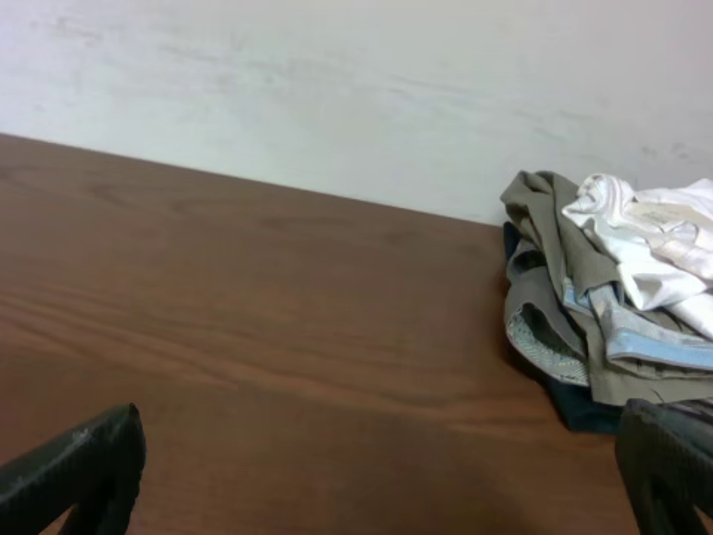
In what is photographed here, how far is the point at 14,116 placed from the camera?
2.059ft

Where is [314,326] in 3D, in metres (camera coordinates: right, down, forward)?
(-0.034, 0.048, 0.394)

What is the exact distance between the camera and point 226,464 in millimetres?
278

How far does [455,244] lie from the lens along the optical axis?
1.830 ft

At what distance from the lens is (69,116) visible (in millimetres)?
617

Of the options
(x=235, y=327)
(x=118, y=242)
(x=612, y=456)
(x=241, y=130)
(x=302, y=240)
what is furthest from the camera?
(x=241, y=130)

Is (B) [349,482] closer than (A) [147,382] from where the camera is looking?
Yes

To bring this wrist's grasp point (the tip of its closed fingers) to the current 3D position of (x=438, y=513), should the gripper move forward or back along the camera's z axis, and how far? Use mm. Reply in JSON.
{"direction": "forward", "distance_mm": 173}

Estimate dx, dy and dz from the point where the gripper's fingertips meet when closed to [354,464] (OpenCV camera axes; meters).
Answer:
(-0.005, 0.083, 0.193)

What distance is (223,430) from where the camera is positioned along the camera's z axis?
0.297 metres

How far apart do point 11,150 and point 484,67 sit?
572 mm

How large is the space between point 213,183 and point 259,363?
32.3 centimetres

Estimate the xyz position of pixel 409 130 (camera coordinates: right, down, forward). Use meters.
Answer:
(0.063, -0.162, 0.565)

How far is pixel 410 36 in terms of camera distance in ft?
1.686

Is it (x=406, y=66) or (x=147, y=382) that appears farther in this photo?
(x=406, y=66)

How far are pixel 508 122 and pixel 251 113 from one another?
0.303 meters

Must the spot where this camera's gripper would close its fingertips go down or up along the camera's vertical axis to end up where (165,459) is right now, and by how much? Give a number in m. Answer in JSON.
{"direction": "down", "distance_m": 0.074}

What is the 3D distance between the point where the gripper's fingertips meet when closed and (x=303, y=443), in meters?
0.217

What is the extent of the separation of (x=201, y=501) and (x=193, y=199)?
376 mm

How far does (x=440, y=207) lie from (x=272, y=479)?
1.375 feet

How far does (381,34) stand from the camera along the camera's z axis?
51.7 cm

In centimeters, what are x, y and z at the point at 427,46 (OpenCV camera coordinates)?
(7.7, -23.9, 51.7)

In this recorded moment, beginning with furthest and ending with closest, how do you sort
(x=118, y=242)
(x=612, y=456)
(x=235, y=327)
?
(x=118, y=242), (x=235, y=327), (x=612, y=456)

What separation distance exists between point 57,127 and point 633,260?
67.5 centimetres

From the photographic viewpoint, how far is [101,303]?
0.380 meters

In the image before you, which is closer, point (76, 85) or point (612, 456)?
point (612, 456)

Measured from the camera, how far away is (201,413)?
0.305 metres
